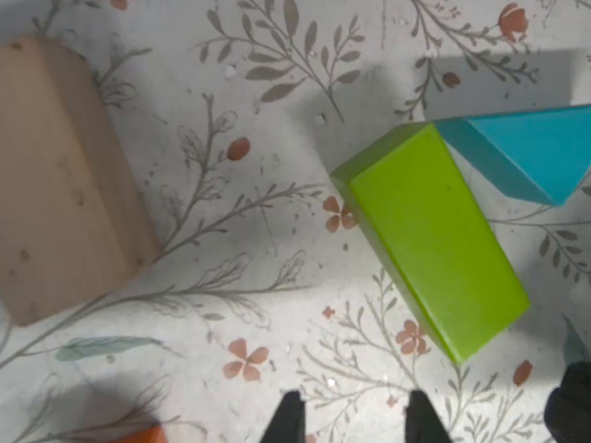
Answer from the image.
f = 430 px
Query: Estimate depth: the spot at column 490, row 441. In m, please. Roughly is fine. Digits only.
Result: 0.16
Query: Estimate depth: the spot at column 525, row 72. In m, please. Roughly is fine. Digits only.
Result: 0.14
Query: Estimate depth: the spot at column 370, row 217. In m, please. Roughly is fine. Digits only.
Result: 0.11
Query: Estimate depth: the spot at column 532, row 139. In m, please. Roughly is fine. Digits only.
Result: 0.11
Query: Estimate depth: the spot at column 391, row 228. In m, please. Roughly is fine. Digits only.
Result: 0.11
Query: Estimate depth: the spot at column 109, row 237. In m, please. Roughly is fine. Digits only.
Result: 0.11
